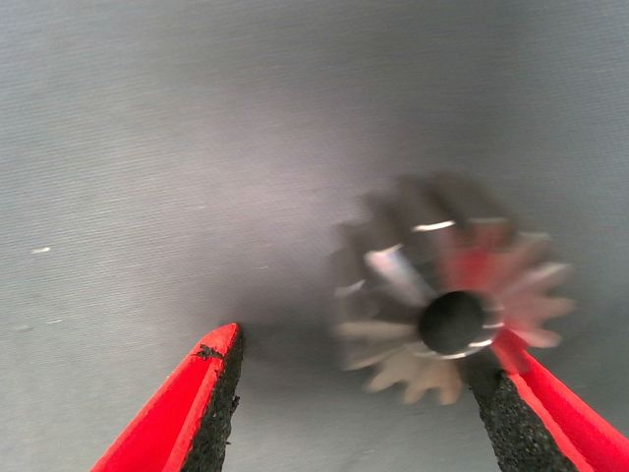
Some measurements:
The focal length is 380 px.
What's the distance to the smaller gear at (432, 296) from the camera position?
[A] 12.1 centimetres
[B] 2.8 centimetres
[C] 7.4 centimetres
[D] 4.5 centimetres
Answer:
[C] 7.4 centimetres
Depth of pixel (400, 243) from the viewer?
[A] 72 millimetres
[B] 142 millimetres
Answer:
[A] 72 millimetres
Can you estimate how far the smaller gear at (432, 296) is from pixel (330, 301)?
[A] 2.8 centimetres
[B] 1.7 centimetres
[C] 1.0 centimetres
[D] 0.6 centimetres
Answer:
[A] 2.8 centimetres
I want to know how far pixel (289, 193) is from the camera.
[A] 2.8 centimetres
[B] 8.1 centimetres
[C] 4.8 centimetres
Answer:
[B] 8.1 centimetres
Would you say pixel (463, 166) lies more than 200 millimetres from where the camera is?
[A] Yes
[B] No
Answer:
[B] No
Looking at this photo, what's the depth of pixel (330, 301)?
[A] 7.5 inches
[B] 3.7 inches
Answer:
[B] 3.7 inches
